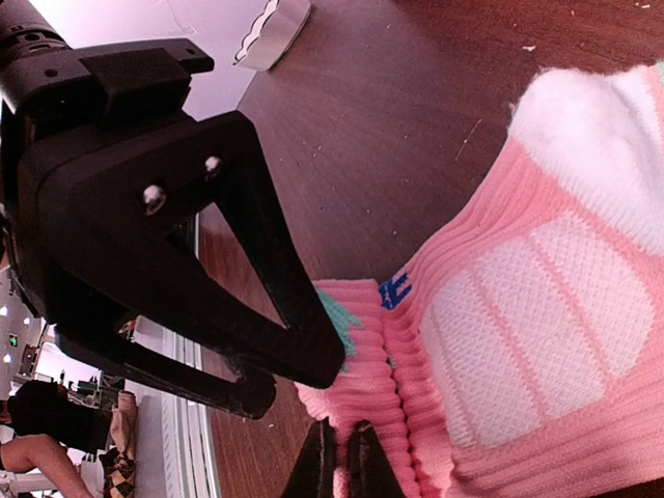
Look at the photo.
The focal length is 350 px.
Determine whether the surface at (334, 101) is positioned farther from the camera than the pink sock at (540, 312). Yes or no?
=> yes
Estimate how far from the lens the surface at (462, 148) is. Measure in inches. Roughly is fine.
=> 5 in
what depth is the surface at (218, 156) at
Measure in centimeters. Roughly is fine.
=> 9 cm
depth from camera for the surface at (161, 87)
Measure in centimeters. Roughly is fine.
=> 7 cm
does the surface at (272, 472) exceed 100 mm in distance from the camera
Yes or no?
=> yes
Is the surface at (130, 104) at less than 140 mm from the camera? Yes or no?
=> yes
